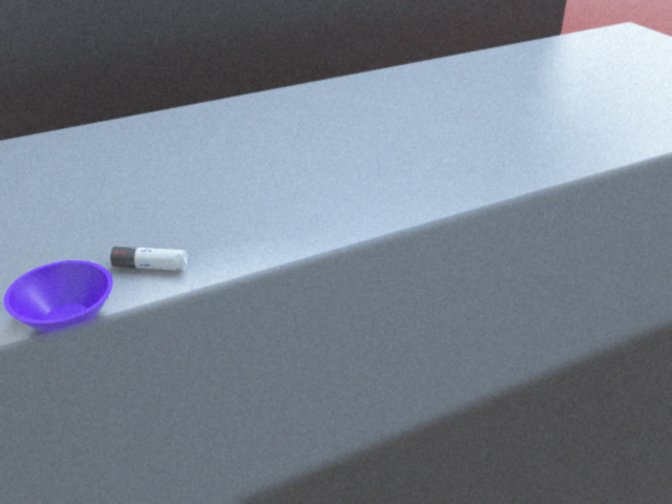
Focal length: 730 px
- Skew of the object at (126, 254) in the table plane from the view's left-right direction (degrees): 6°
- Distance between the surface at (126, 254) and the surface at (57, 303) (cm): 7.3 cm
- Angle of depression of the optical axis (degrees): 34°
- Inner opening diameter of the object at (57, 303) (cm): 7.5 cm
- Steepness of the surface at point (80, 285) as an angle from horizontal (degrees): 53°
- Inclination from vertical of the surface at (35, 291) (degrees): 35°
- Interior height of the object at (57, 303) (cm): 2.8 cm
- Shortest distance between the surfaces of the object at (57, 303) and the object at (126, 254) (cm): 3.6 cm
